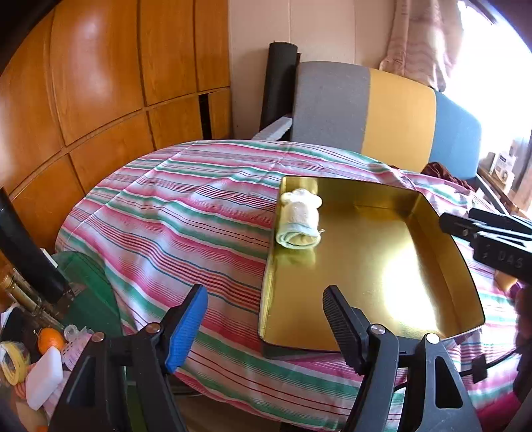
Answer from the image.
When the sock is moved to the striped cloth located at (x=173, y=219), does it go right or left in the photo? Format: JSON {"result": "left"}
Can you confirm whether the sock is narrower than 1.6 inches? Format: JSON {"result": false}
